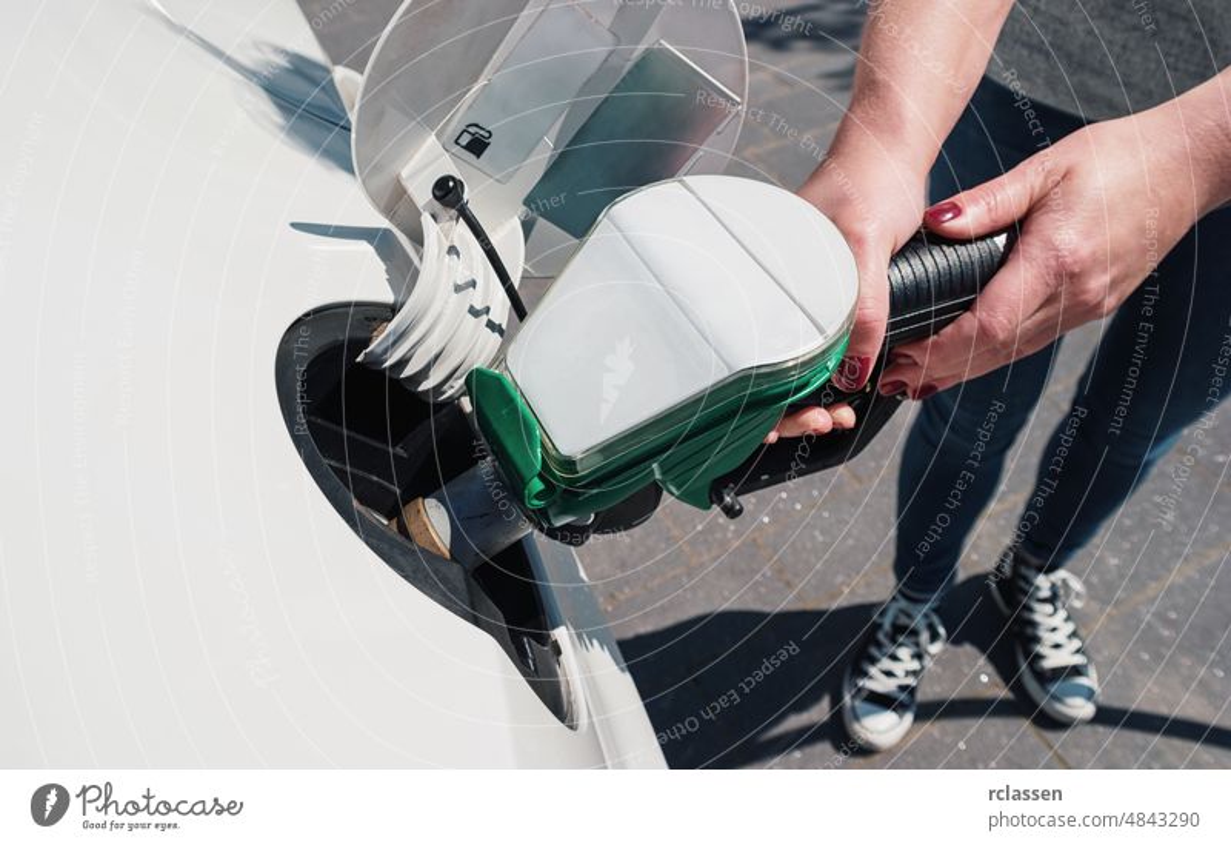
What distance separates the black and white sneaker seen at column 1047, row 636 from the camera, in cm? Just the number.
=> 180.9
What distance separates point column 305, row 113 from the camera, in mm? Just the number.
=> 1280
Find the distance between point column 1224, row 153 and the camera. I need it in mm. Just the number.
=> 1281
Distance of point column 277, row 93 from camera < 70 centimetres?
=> No
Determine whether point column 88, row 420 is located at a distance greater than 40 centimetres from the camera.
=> Yes
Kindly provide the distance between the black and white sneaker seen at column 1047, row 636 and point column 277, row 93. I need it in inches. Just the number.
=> 43.8
